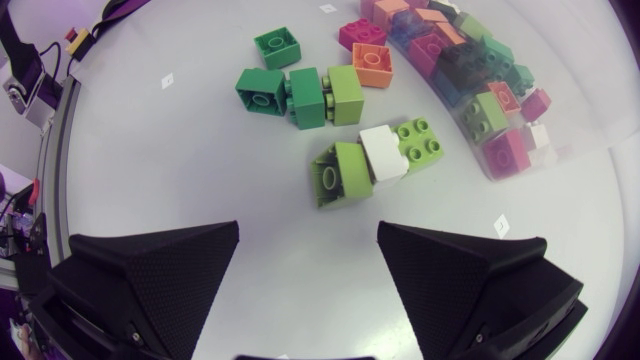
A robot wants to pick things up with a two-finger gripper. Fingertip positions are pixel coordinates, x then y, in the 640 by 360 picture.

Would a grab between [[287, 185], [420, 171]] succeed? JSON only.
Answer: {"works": true}

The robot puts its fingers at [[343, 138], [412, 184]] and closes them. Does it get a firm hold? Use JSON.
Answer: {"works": true}

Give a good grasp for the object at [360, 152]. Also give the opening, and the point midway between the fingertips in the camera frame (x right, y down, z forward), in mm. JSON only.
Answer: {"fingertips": [[339, 136], [372, 219]], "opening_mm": 59, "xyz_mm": [29, 5, 144]}

